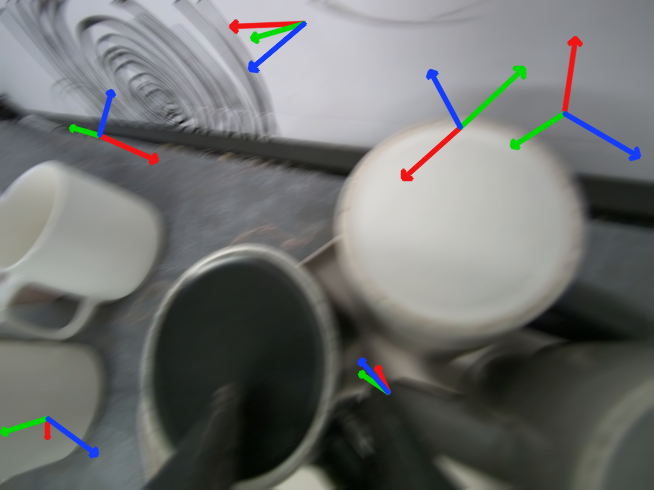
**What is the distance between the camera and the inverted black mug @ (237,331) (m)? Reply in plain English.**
The depth is 0.099 m.

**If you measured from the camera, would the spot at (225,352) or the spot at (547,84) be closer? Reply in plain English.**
The spot at (225,352).

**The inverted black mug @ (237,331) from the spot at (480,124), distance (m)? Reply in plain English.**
roughly 0.107 m

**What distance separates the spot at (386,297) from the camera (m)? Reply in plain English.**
0.085 m.

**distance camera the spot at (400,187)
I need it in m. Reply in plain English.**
It's about 0.095 m away.

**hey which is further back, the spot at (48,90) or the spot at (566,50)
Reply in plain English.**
That would be the spot at (48,90).

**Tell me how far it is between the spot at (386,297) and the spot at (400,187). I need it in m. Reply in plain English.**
0.035 m or so.

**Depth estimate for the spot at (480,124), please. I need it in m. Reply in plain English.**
The depth is 0.094 m.

